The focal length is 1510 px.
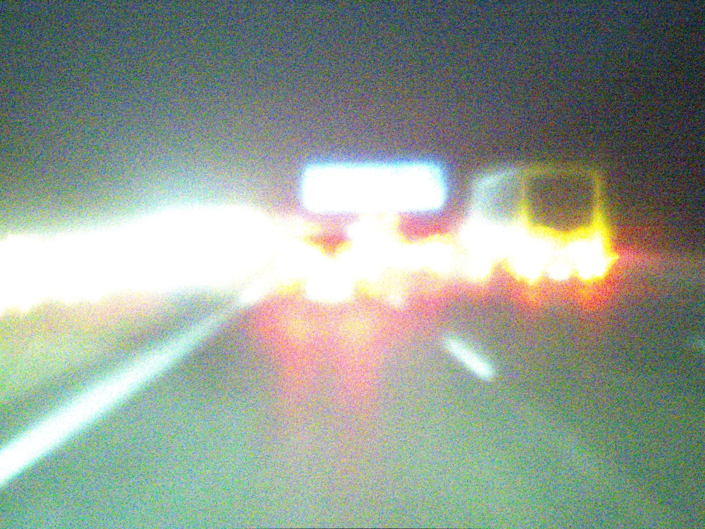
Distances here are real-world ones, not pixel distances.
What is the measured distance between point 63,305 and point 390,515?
989cm

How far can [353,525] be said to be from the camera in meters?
8.06

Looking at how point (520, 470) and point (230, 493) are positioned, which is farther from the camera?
point (520, 470)

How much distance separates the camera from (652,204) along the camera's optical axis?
47.7 meters

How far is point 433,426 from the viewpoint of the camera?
39.4 feet

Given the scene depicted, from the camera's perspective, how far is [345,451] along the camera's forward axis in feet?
35.6

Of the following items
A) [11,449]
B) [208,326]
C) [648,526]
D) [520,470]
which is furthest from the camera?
[208,326]

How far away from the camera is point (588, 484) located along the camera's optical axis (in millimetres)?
9504

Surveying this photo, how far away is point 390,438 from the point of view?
11385mm

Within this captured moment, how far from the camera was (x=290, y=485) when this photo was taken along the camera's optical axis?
9261 millimetres

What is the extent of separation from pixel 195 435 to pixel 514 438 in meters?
2.45

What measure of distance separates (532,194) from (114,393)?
112 feet

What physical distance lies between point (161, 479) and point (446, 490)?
71.3 inches

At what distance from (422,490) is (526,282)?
3907 centimetres

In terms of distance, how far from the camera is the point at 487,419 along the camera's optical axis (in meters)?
12.6

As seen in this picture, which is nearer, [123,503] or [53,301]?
[123,503]

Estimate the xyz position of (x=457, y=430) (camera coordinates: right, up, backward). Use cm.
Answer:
(84, -132, -1215)

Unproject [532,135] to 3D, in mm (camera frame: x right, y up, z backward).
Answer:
(5668, 4045, -47627)

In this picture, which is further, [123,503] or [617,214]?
[617,214]

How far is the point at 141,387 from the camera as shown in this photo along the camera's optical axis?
15416 mm

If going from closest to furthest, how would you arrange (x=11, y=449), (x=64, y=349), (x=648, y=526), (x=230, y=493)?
(x=648, y=526) → (x=230, y=493) → (x=11, y=449) → (x=64, y=349)

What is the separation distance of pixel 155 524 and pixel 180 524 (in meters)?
0.13

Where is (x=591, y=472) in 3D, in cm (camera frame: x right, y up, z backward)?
(157, -135, -991)
